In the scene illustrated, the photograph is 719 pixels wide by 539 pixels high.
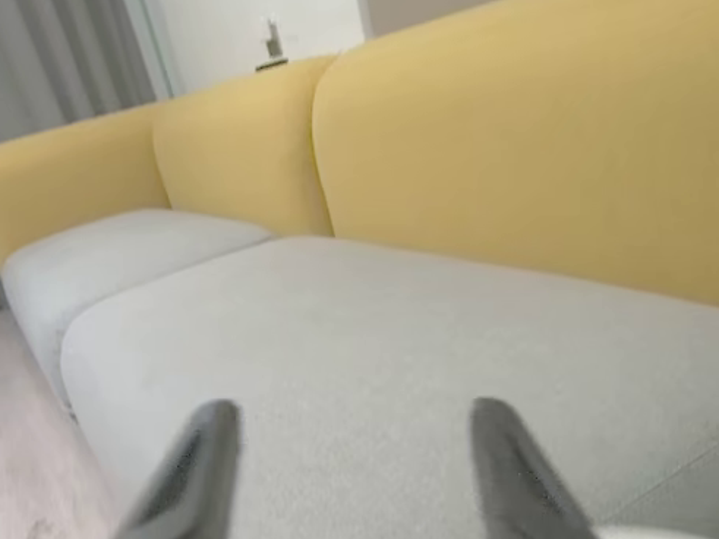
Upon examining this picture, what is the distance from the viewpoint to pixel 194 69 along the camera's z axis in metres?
2.848

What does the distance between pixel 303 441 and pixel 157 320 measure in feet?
1.712

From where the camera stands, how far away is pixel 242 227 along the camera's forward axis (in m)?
1.700

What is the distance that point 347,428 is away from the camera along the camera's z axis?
23.26 inches

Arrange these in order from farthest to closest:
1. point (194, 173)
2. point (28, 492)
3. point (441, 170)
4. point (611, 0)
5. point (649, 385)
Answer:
point (194, 173)
point (28, 492)
point (441, 170)
point (611, 0)
point (649, 385)

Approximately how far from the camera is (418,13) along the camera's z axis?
5.152 ft

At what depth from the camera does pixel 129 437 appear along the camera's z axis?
0.801 metres

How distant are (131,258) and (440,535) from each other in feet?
4.202

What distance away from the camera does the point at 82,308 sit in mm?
1332

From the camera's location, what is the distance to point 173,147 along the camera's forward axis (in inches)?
89.13

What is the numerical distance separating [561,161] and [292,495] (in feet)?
1.863

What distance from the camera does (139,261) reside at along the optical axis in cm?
153.2

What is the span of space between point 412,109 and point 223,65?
5.160 ft

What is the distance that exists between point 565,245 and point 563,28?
0.843ft

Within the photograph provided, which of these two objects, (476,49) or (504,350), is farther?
(476,49)

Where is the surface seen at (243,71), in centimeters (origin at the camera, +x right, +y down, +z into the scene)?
(-37.4, -63.5, 242.4)

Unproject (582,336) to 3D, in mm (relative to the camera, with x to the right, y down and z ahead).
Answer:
(208, 63, 669)

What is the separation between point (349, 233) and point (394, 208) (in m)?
0.200

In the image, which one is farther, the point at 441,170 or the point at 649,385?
the point at 441,170

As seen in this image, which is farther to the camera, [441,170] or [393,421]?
[441,170]

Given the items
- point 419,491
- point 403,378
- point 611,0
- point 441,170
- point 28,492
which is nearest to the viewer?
point 419,491

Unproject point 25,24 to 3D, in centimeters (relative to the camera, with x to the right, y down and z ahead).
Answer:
(-139.5, -102.0, 312.0)

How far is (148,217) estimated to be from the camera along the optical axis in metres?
2.134
